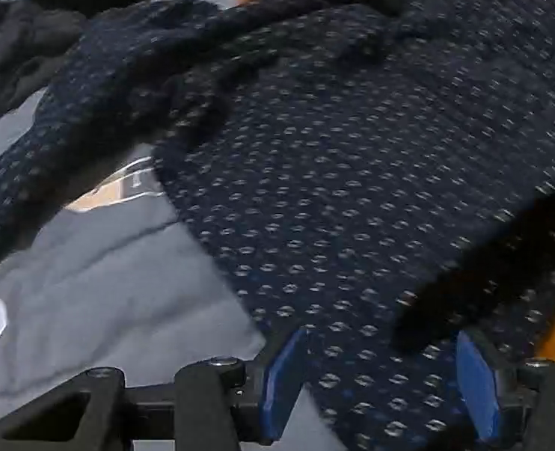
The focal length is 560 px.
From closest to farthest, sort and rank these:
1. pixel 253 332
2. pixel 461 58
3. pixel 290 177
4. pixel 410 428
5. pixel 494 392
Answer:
pixel 494 392, pixel 410 428, pixel 253 332, pixel 290 177, pixel 461 58

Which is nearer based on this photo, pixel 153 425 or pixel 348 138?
pixel 153 425

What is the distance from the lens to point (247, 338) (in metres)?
0.24

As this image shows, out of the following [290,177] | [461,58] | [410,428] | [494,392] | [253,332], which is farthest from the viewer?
[461,58]

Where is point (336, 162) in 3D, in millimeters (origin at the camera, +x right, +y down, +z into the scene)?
(33, -35, 312)

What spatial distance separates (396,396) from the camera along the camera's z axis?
0.19m

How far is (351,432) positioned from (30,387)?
16.1cm

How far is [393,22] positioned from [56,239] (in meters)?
0.30

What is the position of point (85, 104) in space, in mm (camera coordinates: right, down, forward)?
(-137, -82, 373)

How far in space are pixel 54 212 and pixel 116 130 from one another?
7.3 centimetres

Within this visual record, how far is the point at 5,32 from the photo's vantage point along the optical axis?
603 millimetres

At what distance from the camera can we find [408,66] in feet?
1.27

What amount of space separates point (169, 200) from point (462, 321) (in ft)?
0.64

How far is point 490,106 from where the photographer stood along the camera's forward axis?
1.004 ft

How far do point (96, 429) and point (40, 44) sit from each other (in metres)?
0.66

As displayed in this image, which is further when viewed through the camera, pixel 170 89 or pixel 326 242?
pixel 170 89

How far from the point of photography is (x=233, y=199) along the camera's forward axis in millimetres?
308

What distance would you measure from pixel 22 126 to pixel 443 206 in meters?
0.44

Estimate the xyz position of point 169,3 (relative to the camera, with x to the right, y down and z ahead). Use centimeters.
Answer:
(-10.8, -20.5, 49.4)

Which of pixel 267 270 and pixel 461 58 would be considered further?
pixel 461 58

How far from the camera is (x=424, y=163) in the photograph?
292 mm

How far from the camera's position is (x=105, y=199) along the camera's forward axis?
366 millimetres

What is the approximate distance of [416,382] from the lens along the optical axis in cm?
19.6
